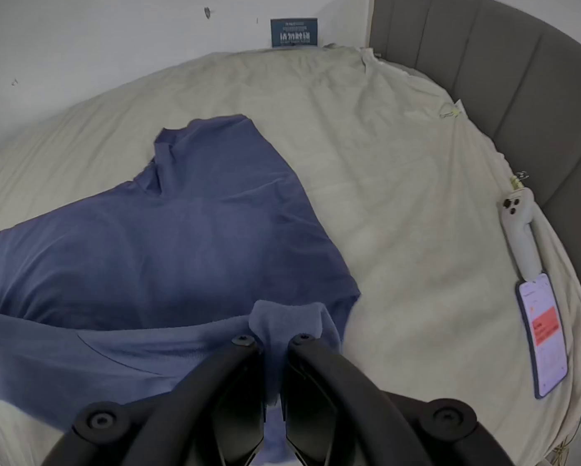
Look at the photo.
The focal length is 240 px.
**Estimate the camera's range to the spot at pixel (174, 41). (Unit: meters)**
0.597 meters

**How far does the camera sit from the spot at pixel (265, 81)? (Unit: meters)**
0.470 meters

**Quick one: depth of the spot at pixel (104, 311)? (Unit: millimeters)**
193 millimeters

